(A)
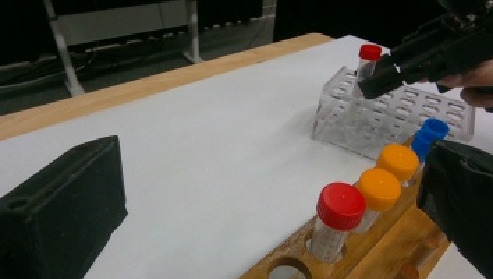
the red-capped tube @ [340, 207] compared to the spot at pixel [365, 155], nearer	the red-capped tube @ [340, 207]
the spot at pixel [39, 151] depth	0.35 meters
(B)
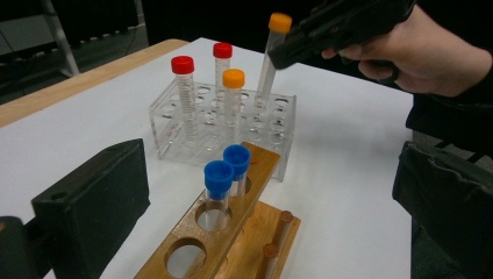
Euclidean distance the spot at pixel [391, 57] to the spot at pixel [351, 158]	0.15 meters
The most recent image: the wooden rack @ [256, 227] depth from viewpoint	0.23 meters
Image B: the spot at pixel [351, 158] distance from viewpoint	0.33 meters
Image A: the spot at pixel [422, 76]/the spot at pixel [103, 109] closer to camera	the spot at pixel [422, 76]
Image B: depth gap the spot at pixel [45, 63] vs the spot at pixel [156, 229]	1.55 meters
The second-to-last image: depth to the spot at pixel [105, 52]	2.08 meters
